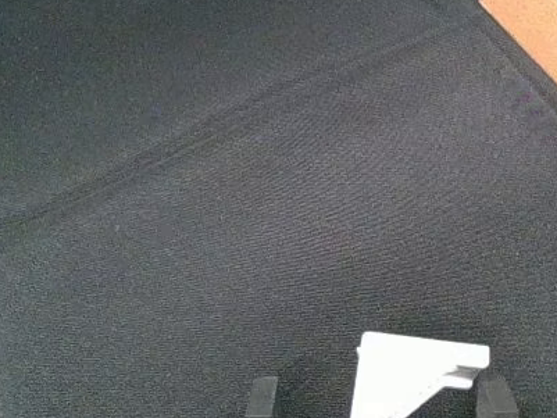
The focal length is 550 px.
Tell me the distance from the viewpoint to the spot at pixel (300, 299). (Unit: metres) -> About 0.21 metres from the camera.
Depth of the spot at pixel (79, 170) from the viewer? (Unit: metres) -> Approximately 0.25 metres.
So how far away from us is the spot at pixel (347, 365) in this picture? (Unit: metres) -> Around 0.20 metres.
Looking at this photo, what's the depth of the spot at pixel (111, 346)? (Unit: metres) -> Somewhere near 0.21 metres.
